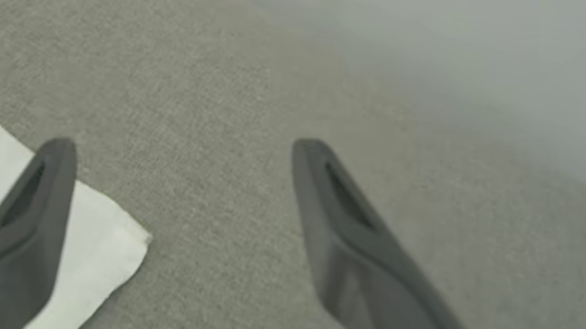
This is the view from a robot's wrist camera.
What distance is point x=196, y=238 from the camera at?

Point x=196, y=238 sits about 23.2 centimetres away.

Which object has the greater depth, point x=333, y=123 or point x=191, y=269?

I'd go with point x=333, y=123.

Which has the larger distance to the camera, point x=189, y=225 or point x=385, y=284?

The more distant is point x=189, y=225.

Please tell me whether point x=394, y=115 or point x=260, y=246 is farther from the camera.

Looks like point x=394, y=115.

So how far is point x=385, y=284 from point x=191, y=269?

Looks like 15.5 centimetres.

